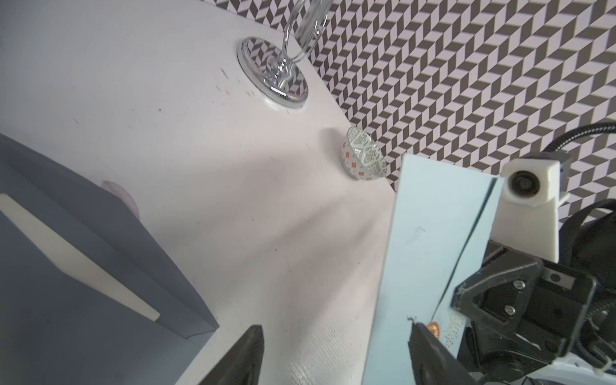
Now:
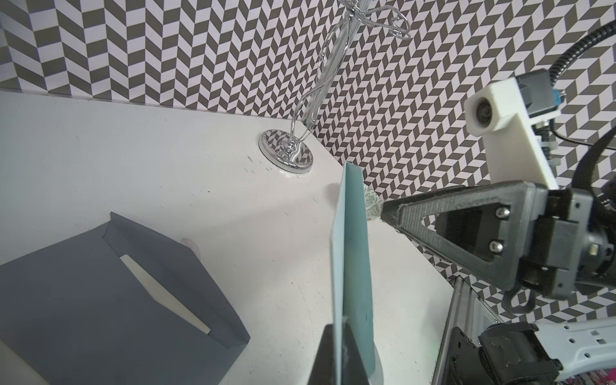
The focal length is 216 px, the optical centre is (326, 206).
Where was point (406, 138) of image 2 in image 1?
[422, 85]
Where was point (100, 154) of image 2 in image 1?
out of view
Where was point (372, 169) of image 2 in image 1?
[374, 119]
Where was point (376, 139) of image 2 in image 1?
[386, 80]
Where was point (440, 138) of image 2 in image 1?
[462, 92]
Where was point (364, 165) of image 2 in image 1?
[365, 111]
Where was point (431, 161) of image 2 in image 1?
[445, 119]
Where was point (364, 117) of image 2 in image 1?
[375, 48]
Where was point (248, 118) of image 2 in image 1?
[224, 13]
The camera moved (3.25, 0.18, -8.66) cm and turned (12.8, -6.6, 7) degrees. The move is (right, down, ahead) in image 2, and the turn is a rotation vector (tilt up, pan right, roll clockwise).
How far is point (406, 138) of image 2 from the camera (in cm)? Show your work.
In image 1: (422, 85)
Lens distortion: small, but non-square pixels can throw off triangulation
Estimated depth ≈ 64.7 cm
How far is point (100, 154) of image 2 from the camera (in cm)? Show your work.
In image 1: out of view, so can't triangulate
Estimated depth ≈ 32.2 cm
